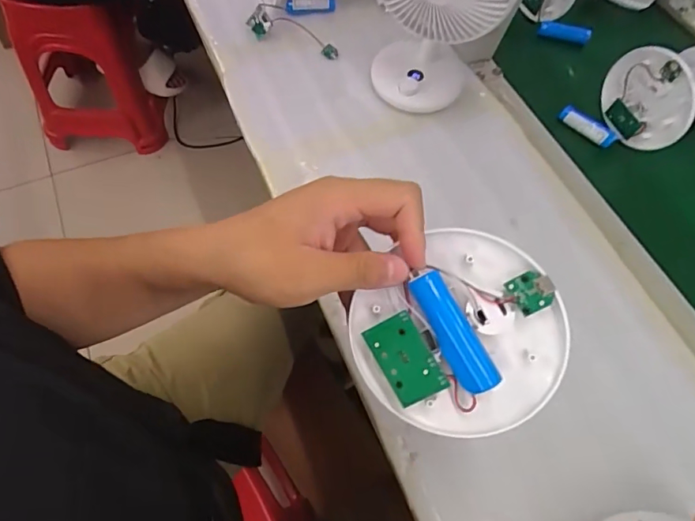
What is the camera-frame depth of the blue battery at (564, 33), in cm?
65.3
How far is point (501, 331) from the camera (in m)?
0.247
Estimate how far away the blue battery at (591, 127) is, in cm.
57.4
